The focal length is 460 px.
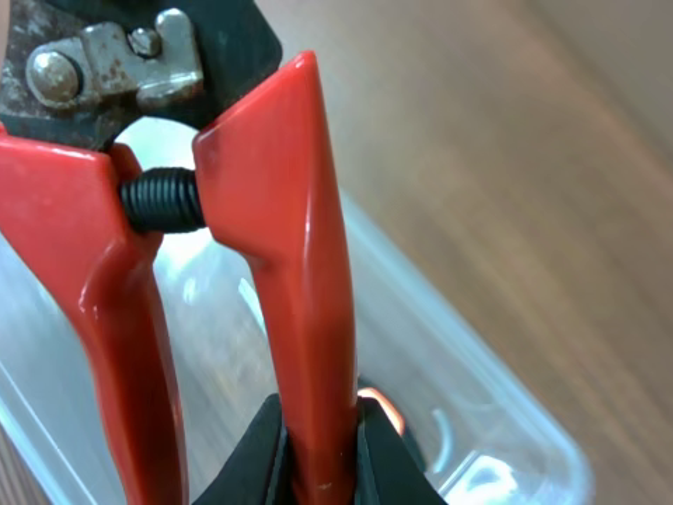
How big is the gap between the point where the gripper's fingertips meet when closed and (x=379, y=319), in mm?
218

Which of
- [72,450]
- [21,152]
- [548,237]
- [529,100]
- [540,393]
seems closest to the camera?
[21,152]

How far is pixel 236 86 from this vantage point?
62 mm

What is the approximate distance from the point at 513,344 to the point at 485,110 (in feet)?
0.592

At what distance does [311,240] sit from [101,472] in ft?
0.943

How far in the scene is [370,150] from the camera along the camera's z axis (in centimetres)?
34.3

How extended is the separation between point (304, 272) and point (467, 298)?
0.273 m

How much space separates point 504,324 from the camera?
0.315 metres

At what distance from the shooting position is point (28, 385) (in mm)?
284

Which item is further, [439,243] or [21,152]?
[439,243]

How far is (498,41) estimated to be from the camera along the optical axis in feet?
1.240

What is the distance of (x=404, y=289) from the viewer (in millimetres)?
317

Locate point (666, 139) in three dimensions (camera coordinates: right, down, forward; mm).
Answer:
(256, -88, 357)

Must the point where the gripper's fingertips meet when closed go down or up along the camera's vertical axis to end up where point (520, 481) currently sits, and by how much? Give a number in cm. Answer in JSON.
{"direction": "down", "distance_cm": 11.0}

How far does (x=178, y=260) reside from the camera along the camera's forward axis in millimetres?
311

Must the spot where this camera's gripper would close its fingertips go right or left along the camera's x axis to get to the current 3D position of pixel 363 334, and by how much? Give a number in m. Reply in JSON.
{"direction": "right", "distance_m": 0.021}

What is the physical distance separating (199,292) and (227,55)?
0.864 feet

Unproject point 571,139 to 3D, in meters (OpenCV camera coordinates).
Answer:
(0.183, -0.088, 0.358)

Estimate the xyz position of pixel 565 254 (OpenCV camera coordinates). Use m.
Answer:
(0.165, 0.001, 0.332)

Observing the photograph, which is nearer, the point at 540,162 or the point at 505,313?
the point at 505,313

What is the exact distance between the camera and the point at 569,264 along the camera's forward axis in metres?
0.330

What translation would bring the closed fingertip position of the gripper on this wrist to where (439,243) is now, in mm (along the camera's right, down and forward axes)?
(77, -41, 233)

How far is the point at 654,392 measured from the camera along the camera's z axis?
310 mm

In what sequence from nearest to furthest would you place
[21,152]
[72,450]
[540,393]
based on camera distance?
[21,152] < [72,450] < [540,393]

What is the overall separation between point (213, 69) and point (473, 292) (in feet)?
0.940

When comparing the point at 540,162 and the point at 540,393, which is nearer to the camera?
the point at 540,393

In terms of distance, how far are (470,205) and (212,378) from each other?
21.8cm
